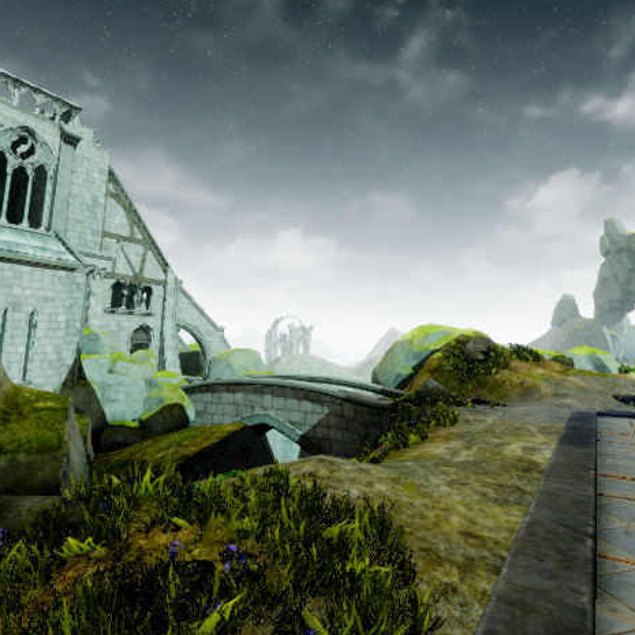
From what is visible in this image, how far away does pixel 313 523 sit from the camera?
461cm

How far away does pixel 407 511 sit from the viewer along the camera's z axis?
222 inches

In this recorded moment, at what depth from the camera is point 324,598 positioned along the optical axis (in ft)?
12.1

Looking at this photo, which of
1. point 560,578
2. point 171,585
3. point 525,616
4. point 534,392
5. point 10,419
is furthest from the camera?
point 534,392

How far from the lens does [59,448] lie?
6.92 metres

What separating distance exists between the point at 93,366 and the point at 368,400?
13.2 metres

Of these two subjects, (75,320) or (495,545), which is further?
(75,320)

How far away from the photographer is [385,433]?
1533cm

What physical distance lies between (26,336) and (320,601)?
19.4 m

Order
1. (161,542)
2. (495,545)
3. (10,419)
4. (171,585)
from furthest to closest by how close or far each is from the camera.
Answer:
1. (10,419)
2. (495,545)
3. (161,542)
4. (171,585)

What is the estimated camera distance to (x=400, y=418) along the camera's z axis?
1518cm

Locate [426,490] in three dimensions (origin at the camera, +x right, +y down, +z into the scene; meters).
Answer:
(1.58, 2.42, 6.37)

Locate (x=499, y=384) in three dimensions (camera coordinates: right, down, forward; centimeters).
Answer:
(773, 275, 1834)

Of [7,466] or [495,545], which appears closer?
[495,545]

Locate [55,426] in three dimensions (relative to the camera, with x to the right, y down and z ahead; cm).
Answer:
(-416, 170, 749)

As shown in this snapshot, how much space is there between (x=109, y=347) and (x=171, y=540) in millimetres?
19610

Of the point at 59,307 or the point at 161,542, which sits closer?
the point at 161,542

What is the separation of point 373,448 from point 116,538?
10314mm

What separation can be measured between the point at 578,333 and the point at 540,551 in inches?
2845

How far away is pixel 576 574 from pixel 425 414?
9845mm

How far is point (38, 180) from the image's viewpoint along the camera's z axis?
74.0 ft

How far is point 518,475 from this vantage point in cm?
768

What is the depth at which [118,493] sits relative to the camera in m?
5.61
